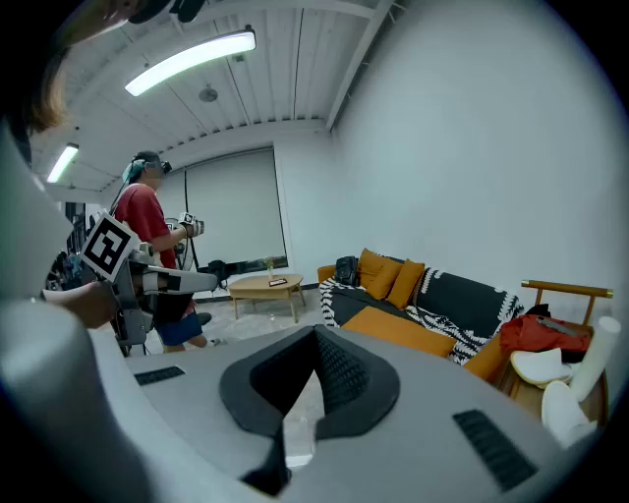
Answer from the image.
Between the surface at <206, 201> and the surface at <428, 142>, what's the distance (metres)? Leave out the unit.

3.03

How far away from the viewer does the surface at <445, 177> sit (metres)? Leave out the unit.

0.67

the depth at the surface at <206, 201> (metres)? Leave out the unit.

2.18

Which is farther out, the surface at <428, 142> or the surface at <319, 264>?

surface at <319, 264>

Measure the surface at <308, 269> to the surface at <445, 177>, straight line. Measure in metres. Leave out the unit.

2.03

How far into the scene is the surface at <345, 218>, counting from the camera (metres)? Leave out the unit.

2.26

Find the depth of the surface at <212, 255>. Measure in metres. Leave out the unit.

2.31

